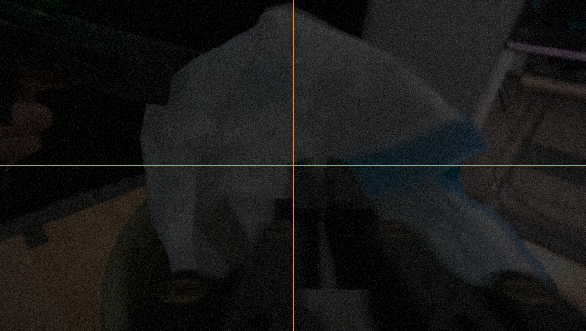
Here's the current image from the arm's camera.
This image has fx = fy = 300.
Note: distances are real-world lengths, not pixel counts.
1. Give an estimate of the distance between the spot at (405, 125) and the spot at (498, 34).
1.7 m.
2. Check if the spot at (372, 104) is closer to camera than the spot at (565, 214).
Yes.
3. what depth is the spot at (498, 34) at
1.4 m.
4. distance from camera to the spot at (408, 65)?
1.7 m.
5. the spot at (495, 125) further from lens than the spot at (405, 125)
Yes.
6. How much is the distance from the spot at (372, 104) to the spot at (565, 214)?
2.2 m.
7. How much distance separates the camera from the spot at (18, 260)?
0.4 m.
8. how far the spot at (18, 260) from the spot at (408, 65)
1.8 m.
